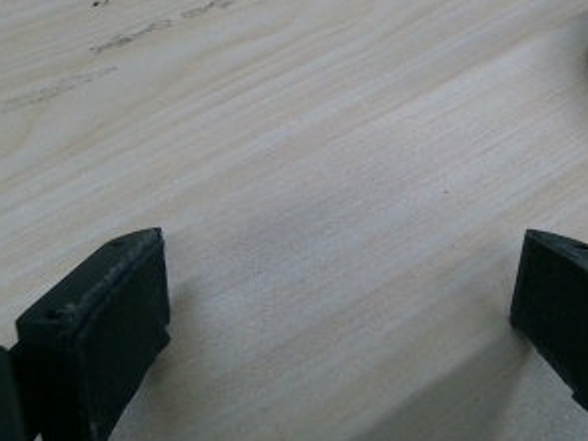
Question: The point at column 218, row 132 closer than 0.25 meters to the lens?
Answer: yes

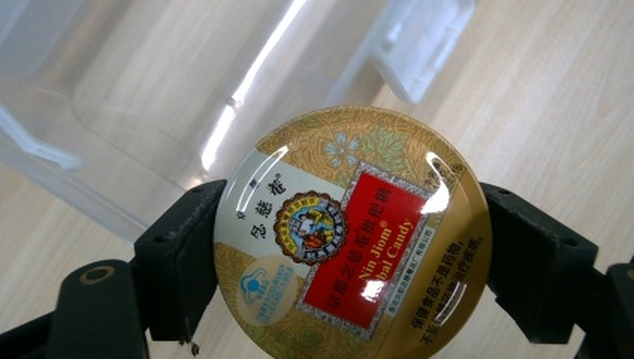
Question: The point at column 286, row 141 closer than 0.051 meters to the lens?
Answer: no

